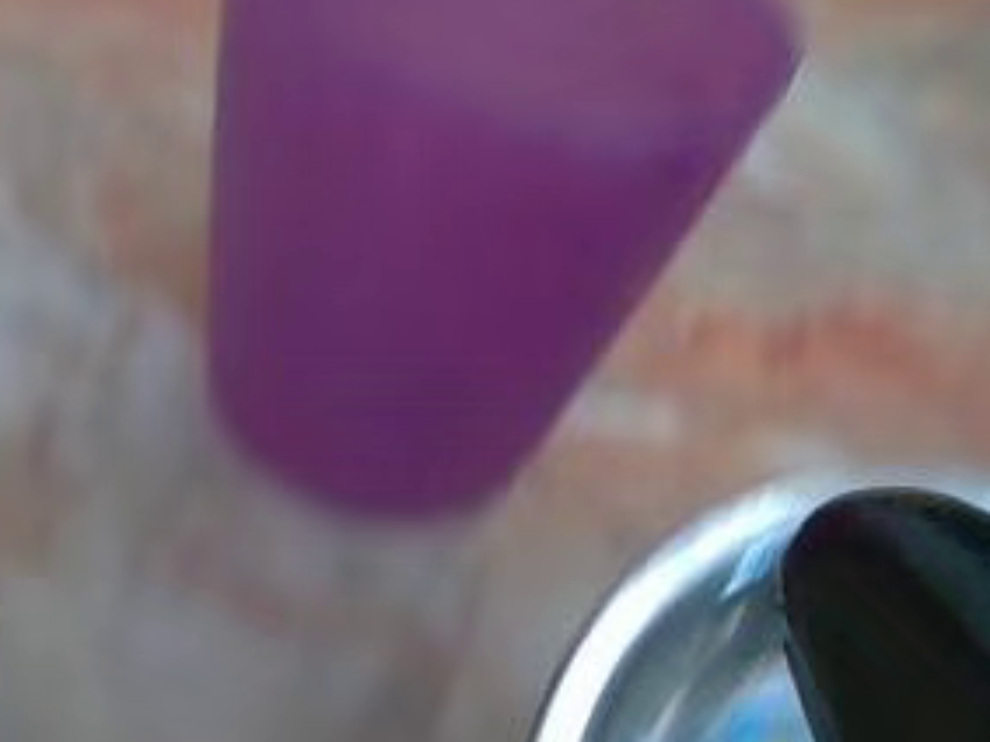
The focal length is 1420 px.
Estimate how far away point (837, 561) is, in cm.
9.7
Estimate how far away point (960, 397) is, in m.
0.27
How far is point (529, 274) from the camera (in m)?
0.17
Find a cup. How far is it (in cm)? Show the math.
Pixel: (404, 257)
Edges: (213, 158), (712, 189)
Size in pixels = √((712 − 213)² + (189 − 158)²) = 500 px
Physical size ≈ 6.2 cm
Distance from the camera = focal length × physical size / size in pixels = 1420 × 6.2 / 500 = 17.6 cm
